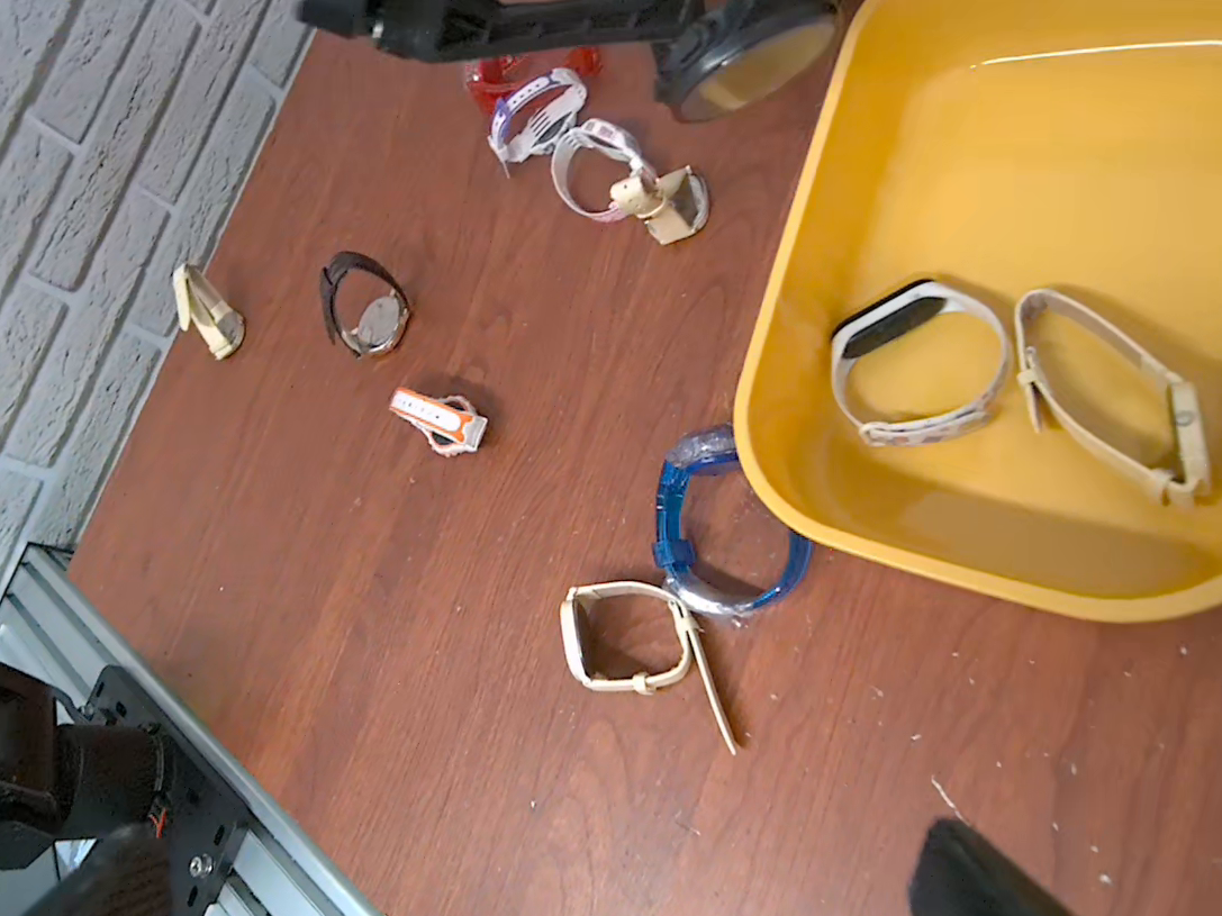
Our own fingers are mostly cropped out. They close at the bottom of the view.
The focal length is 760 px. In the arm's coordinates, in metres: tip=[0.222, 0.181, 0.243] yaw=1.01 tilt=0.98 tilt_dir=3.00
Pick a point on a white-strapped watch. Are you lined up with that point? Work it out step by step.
White-strapped watch: pixel (1178, 487)
Where the gripper would land if lowered straight down: (879, 818)
Gap right in the picture ≈ 0.111 m
Gap up in the picture ≈ 0.098 m
Picture right, in the arm's axes = (cos(yaw), sin(yaw)) = (cos(1.01), sin(1.01)) = (0.532, 0.847)
Picture up, in the arm's axes = (-sin(yaw), cos(yaw)) = (-0.847, 0.532)
Move = gap right × picture right + gap up × picture up = 0.111 × (0.532, 0.847) + 0.098 × (-0.847, 0.532) = (-0.024, 0.146) m
Goal = tip + move = (0.222, 0.181) + (-0.024, 0.146) = (0.198, 0.327) m
Distance to move = √((-0.024)² + 0.146²) = 0.148 m
Lined up (within 0.02 m)? 0.148 ≥ 0.02, so no
